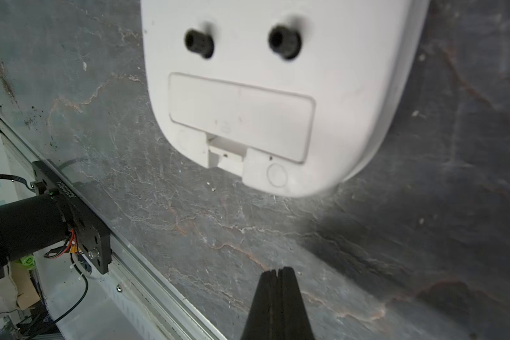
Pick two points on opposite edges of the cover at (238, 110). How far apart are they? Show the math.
True size ≈ 1.7 cm
Endpoints: (233, 140), (243, 85)
Size in pixels = sqrt((243 - 233)^2 + (140 - 85)^2) = 56 px
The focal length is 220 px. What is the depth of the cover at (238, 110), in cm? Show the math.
Distance from the camera = focal length * true size / size in pixels = 220 * 1.7 / 56 = 6.7 cm
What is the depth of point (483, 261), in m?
0.077
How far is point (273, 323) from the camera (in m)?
0.068
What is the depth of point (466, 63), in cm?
6.7
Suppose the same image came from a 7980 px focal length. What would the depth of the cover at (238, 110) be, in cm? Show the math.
Distance from the camera = focal length * true size / size in pixels = 7980 * 1.7 / 56 = 242.2 cm
